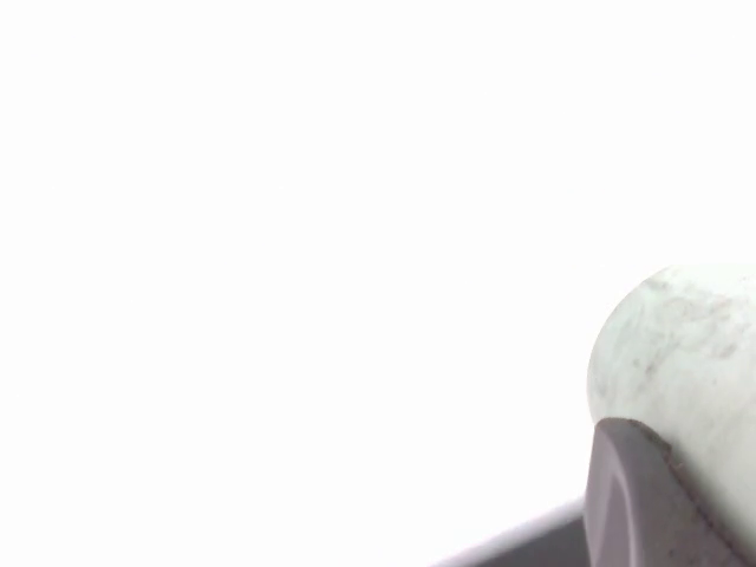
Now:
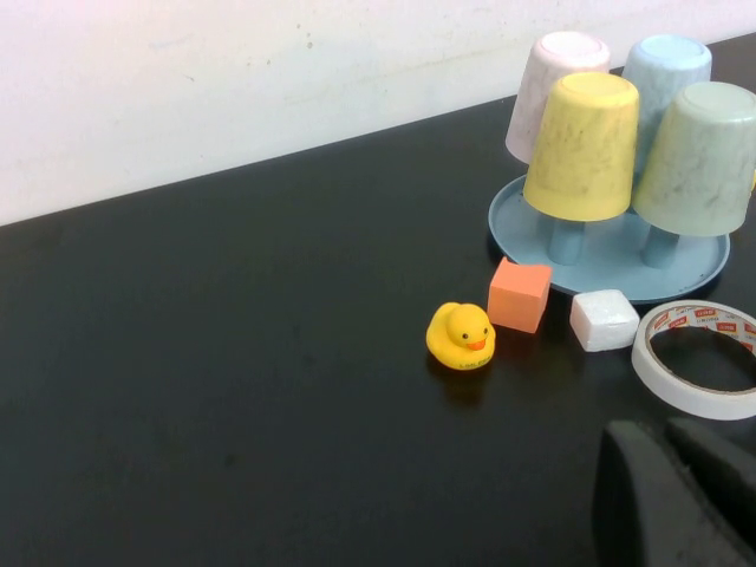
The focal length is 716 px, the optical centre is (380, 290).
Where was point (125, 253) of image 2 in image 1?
out of view
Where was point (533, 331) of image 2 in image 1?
out of view
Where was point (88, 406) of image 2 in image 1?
out of view
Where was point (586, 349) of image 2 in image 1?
out of view
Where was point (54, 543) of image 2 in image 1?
out of view
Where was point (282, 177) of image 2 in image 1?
out of view
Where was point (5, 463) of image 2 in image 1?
out of view
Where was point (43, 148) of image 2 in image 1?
out of view
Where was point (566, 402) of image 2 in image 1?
out of view
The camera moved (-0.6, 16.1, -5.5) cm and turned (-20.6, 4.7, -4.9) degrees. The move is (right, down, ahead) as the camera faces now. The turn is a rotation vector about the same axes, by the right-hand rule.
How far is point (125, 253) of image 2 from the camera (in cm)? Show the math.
Match in image 1: out of view, so can't triangulate
Depth by eye ≈ 59.8 cm
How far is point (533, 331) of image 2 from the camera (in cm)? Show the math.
Match in image 1: out of view, so can't triangulate
Depth by eye ≈ 51.6 cm
